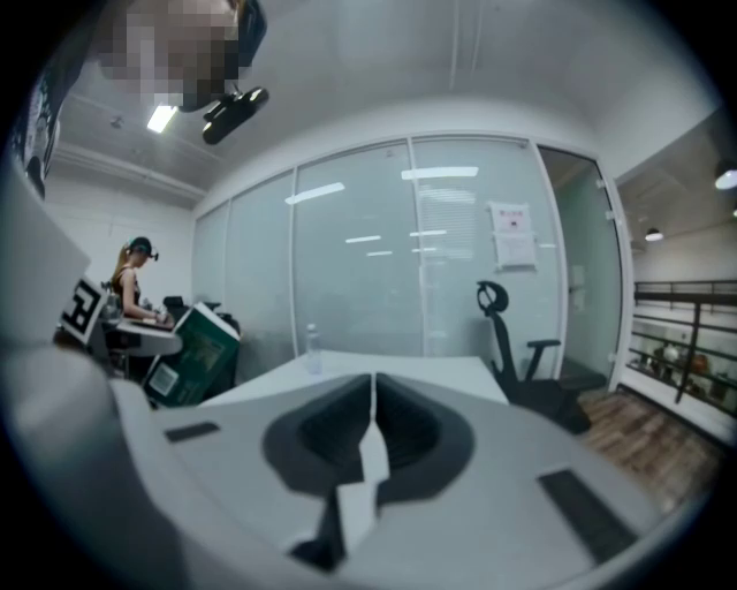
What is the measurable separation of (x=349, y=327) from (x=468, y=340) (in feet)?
2.870

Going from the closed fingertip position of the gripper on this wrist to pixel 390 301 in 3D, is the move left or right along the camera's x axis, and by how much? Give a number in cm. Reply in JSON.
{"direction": "right", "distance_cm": 13.7}

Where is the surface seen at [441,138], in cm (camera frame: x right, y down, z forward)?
(57.4, -127.6, 110.5)

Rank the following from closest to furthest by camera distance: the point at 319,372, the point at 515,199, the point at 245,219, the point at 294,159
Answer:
the point at 319,372 → the point at 515,199 → the point at 294,159 → the point at 245,219

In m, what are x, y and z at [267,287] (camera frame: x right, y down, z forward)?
(-1.025, -0.041, 1.532)

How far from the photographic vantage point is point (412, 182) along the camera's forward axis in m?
1.176

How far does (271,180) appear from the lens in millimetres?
1547

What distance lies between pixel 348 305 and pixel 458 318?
0.810m

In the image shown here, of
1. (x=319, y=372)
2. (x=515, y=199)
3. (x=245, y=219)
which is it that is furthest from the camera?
(x=245, y=219)

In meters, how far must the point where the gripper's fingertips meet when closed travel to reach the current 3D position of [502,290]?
0.814

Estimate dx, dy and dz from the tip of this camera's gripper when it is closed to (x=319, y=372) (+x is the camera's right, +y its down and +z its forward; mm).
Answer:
(-245, 331, 646)

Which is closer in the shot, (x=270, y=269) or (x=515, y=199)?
(x=515, y=199)

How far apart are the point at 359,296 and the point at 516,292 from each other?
1.136 metres

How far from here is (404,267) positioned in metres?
1.201

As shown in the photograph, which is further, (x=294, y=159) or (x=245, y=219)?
(x=245, y=219)

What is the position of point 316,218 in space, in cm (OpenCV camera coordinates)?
(-49.1, -63.6, 139.1)

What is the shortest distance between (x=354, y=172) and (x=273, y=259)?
3.573ft

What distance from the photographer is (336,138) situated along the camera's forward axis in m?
1.355

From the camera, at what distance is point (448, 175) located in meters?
1.106

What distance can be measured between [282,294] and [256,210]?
1040 millimetres

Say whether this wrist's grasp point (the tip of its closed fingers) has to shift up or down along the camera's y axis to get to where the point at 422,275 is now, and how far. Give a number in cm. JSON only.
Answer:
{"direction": "up", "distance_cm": 16.2}

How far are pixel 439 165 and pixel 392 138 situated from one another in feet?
1.592

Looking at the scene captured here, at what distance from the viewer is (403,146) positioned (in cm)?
118.9

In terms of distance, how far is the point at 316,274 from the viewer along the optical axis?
138.8 cm

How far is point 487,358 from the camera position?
105.0cm

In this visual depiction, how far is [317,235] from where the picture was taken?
4.544 feet
